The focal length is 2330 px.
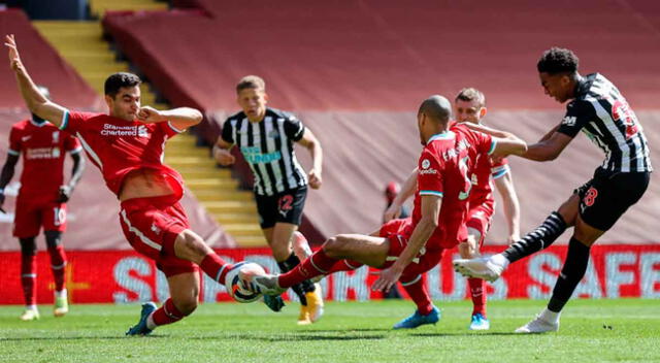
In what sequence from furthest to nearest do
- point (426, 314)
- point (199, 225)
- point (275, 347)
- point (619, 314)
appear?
1. point (199, 225)
2. point (619, 314)
3. point (426, 314)
4. point (275, 347)

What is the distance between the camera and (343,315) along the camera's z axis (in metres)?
24.6

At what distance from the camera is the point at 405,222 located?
1611cm

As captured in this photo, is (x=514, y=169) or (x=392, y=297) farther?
(x=514, y=169)

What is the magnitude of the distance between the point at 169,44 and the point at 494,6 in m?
10.5

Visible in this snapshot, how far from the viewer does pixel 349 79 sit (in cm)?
4406

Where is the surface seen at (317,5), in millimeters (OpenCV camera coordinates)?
(-265, -3619, 47875)

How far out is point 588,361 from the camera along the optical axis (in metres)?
12.8

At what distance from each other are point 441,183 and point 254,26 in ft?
98.2

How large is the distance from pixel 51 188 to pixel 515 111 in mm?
18661

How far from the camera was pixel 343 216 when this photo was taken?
1438 inches

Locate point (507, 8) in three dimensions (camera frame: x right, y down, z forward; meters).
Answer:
(3.86, -3.75, 50.50)

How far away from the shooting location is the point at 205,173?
39531 millimetres

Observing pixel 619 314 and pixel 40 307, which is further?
pixel 40 307

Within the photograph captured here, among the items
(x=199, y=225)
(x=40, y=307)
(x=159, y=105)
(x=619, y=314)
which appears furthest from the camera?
(x=159, y=105)

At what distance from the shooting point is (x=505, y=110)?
4237cm

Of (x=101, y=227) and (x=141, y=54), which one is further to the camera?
(x=141, y=54)

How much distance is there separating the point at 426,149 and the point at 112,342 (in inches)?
99.9

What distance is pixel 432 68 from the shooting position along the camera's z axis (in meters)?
45.4

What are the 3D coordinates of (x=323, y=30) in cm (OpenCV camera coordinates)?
(-13, -302, 4647)

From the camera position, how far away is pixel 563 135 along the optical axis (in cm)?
1577

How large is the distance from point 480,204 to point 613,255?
13.1 metres

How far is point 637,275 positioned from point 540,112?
10.8 meters
